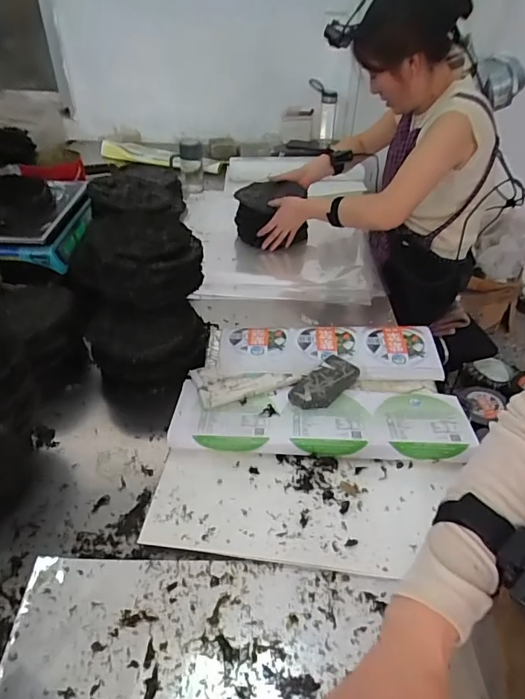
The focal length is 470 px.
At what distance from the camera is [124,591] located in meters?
0.613

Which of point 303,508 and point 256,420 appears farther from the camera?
point 256,420

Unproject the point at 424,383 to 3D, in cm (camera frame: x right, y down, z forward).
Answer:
(30.9, 6.5, 89.6)

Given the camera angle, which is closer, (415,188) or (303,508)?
(303,508)

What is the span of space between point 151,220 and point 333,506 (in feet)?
2.253

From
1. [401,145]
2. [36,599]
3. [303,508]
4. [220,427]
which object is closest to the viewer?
[36,599]

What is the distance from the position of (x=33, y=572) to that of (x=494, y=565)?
22.48 inches

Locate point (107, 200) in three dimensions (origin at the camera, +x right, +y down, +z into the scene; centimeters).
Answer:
(-36.0, -34.6, 109.5)

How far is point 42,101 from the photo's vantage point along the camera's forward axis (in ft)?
6.838

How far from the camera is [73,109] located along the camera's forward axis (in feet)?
6.866

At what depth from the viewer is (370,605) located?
1.993 ft

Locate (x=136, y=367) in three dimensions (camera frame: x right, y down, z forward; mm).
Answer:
(-238, 33, 887)

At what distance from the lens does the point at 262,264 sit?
1.355 m

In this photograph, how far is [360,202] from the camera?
3.523ft

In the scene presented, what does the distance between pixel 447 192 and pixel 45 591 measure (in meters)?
1.158

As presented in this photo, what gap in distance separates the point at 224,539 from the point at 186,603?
0.314ft

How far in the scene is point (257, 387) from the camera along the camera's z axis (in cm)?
86.6

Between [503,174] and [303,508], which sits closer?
[303,508]

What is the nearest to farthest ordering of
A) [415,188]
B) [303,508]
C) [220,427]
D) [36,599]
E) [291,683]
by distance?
[291,683]
[36,599]
[303,508]
[220,427]
[415,188]

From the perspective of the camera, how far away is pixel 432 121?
1101 mm

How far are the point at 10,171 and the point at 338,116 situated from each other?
4.332ft

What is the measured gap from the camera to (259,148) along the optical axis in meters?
2.054

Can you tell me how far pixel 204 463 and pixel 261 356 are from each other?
0.790 ft
